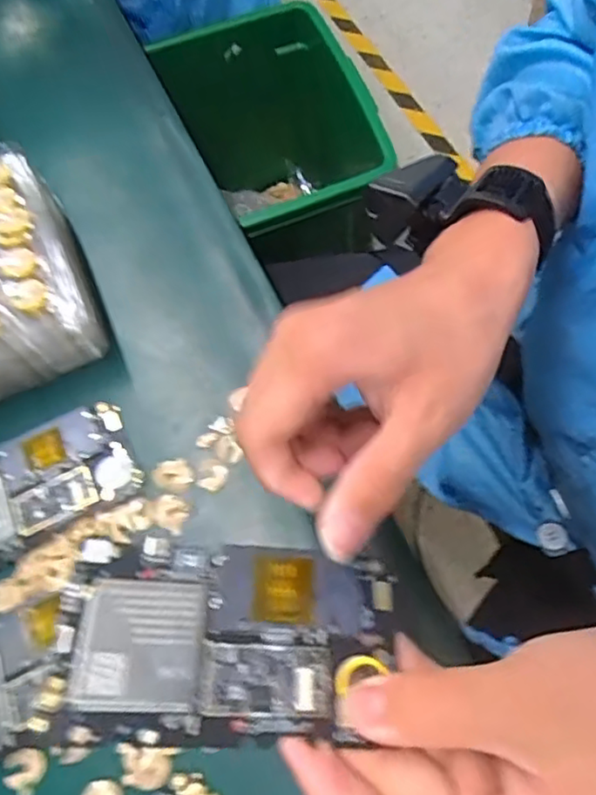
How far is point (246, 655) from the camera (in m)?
0.228
